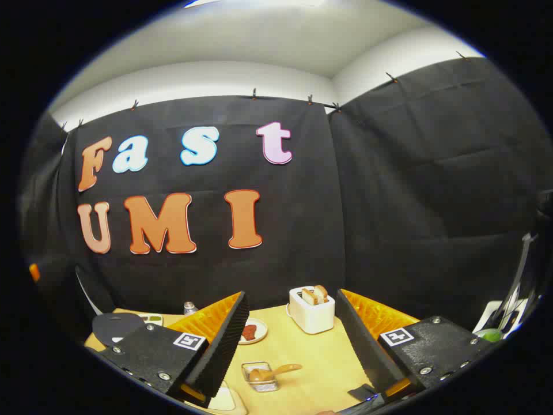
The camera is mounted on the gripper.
Input: Does the surface at (x=440, y=220) lie farther from the camera than the surface at (x=357, y=117)?
Output: nope
Input: What's the depth to the point @ (x=253, y=331) (centimeters)? A rough figure will do. Number only.
Output: 57
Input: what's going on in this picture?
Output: a fisheye view of an open two-fingered gripper over a wooden table with bread in a white container and other food items, in front of black curtains with colourful letters on them.
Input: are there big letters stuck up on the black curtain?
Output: yes, there are
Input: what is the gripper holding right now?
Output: nothing, it's open and empty
